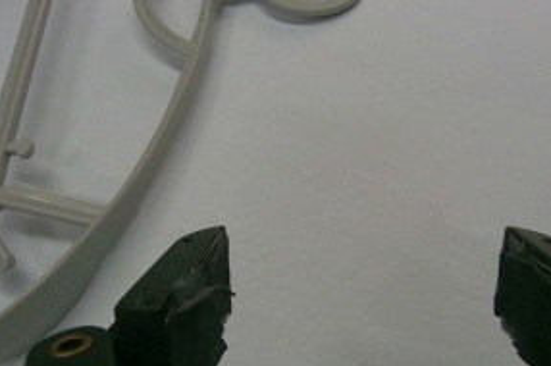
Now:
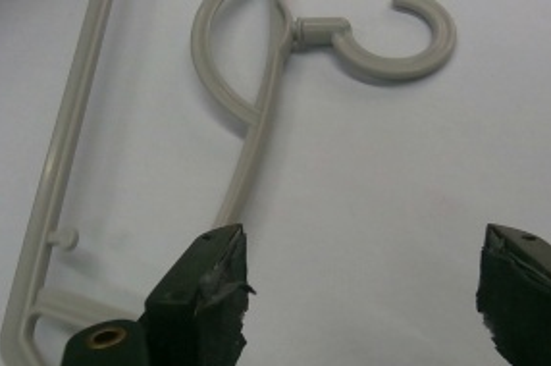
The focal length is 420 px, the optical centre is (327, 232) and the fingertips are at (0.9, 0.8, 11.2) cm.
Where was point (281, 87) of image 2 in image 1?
[215, 29]
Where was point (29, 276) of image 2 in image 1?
out of view
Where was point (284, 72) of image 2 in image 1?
[217, 18]
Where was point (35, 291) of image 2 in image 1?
out of view
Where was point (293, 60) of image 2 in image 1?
[226, 10]
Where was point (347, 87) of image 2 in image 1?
[273, 27]
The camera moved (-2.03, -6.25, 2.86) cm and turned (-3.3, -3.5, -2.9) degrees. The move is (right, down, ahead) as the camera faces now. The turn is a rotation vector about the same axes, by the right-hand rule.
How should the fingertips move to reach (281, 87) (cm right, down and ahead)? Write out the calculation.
Match in image 1: (215, 29)
Lens distortion: small
Corrected for the turn = (215, 29) rotated by (3.3, 3.5, 2.9) degrees = (250, -4)
Shift in y = -4 - 87 = -91 px
Pixels from centre = -4 - 232 = -236 px
Depth = (focal length × move down - pixels from centre × move ahead) / shift = (420 × (-6.25) - (-236) × 2.86) / (-91) = (-2625 - (-674.96)) / (-91) = -1950.04 / (-91) = 21.4 cm
Right of the camera = (x - centre x) × depth / focal length = (281 - 327) × 21.4 / 420 = -2.3 cm
Down from the camera = (y - centre y) × depth / focal length = (87 - 232) × 21.4 / 420 = -7.4 cm
Offset = (right, down, depth) - fingertips = (-2.3, -7.4, 21.4) - (0.9, 0.8, 11.2) = (-3.2, -8.2, 10.2) cm
Between the fingers? no
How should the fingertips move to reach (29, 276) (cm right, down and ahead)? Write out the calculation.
Match in image 1: out of view, so can't triangulate
Depth ≈ 17.3 cm
Right of the camera = (x - centre x) × depth / focal length = (29 - 327) × 17.3 / 420 = -12.3 cm
Down from the camera = (y - centre y) × depth / focal length = (276 - 232) × 17.3 / 420 = 1.8 cm
Offset = (right, down, depth) - fingertips = (-12.3, 1.8, 17.3) - (0.9, 0.8, 11.2) = (-13.2, 1.0, 6.1) cm
Between the fingers? no
